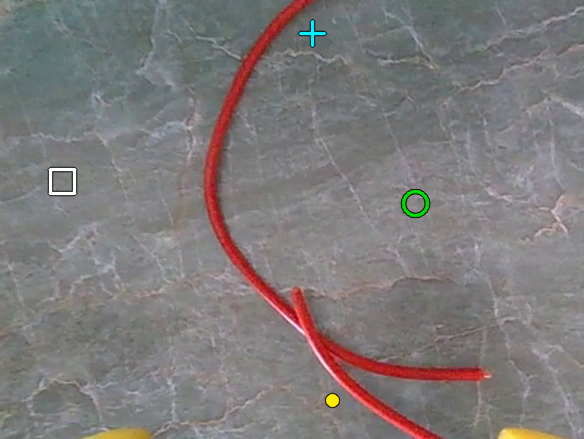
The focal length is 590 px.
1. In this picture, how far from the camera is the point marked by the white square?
About 7.5 inches from the camera.
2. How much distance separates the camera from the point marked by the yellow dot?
6.3 inches.
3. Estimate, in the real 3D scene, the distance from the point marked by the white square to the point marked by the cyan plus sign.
Approximately 3.6 inches.
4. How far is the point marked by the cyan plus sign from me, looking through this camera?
That's 7.0 inches.
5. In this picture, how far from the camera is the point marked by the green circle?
Roughly 6.4 inches from the viewpoint.
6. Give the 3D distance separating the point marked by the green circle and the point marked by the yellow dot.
approx 2.3 inches
